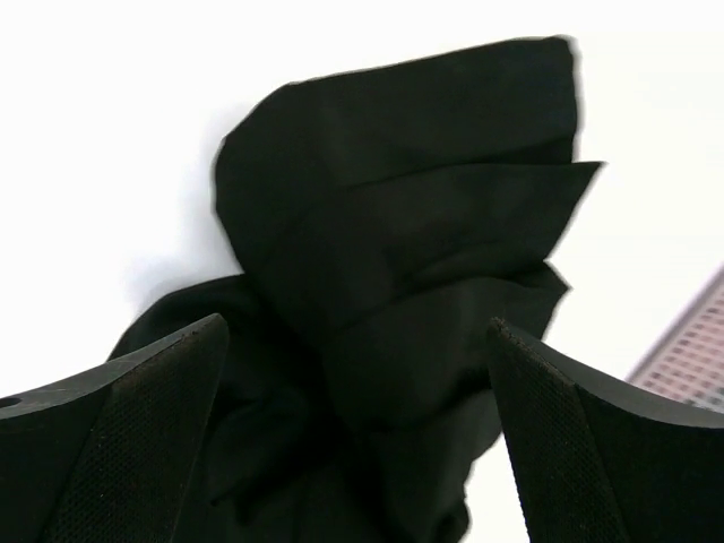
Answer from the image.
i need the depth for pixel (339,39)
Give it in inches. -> 8.7 inches
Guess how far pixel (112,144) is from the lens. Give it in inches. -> 7.7 inches
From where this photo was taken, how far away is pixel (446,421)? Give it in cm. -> 19.7 centimeters
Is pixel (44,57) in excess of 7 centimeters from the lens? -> Yes
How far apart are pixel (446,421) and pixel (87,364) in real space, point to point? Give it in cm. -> 17.7 centimeters
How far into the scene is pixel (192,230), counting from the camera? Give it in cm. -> 22.0 centimeters
